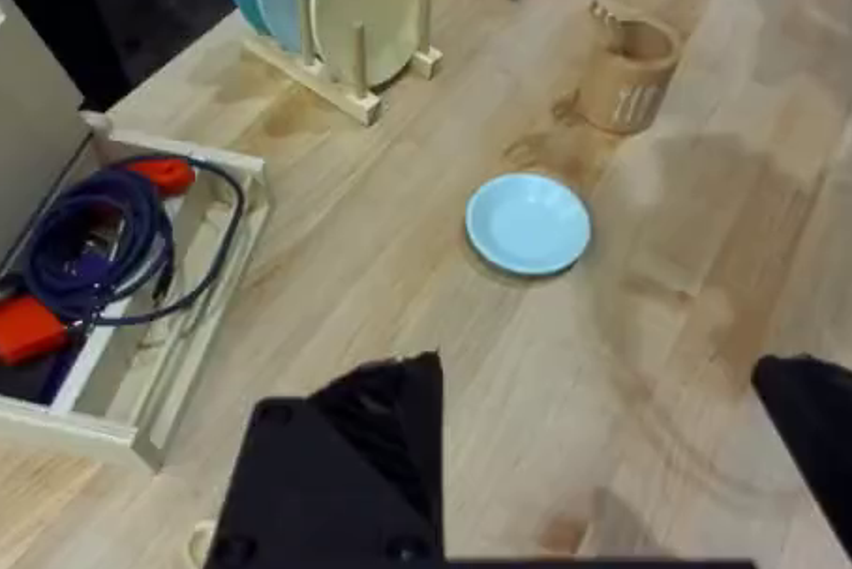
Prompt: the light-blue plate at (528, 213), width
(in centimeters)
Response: Best guess: 8.0 centimeters.

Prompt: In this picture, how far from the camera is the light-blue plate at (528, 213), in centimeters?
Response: About 44.7 centimeters from the camera.

